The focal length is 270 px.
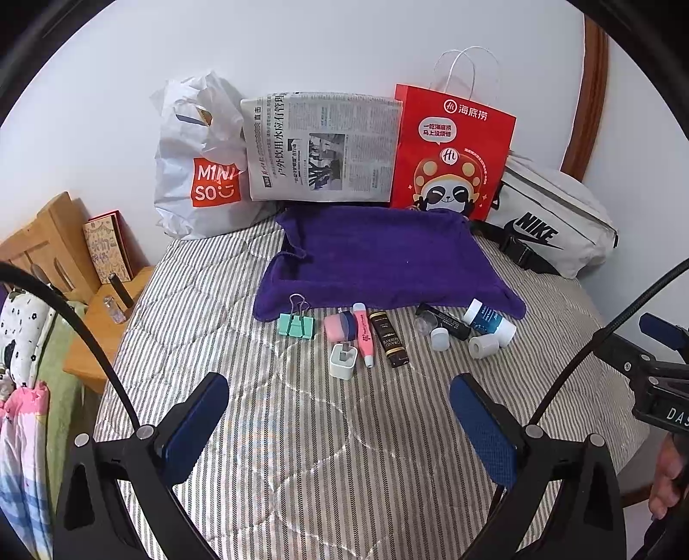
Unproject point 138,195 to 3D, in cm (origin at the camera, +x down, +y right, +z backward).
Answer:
(-26.7, -51.7, -49.2)

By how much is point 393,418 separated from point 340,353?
88mm

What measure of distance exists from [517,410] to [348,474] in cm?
21.3

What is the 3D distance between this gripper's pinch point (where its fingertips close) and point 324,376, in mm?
160

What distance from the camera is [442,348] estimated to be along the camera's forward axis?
0.990 ft

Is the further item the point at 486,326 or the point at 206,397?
the point at 486,326

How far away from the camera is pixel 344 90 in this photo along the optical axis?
15.19 inches

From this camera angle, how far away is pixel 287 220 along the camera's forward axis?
16.62 inches

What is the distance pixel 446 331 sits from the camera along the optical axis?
0.995 feet

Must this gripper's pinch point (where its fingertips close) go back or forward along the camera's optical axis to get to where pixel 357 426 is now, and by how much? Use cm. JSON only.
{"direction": "forward", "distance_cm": 11.3}

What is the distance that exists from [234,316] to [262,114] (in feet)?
1.07

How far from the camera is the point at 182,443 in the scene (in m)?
0.06

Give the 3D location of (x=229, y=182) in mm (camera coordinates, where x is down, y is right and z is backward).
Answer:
(-182, -171, -354)

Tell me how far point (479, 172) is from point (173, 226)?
1.964ft

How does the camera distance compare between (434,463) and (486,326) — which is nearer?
(434,463)

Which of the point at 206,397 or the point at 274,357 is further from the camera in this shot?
the point at 274,357

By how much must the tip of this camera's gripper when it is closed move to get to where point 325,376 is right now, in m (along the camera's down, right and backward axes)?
(0.050, -0.015, -0.152)

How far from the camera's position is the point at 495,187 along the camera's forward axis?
443mm

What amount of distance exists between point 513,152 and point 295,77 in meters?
0.46

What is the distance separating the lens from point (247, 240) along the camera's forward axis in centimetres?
44.9

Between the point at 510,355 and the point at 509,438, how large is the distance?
0.998 ft

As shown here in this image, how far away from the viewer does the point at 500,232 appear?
475 mm

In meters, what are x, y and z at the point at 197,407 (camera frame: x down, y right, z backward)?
(0.038, -0.050, -0.077)

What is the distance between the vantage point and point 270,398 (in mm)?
261

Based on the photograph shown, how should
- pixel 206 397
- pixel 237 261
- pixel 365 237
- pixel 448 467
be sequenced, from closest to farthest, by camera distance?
1. pixel 206 397
2. pixel 448 467
3. pixel 237 261
4. pixel 365 237

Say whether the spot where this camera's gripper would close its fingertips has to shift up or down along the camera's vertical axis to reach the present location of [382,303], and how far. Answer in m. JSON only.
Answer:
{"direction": "up", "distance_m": 0.029}

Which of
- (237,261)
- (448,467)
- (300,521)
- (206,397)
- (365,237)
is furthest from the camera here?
(365,237)
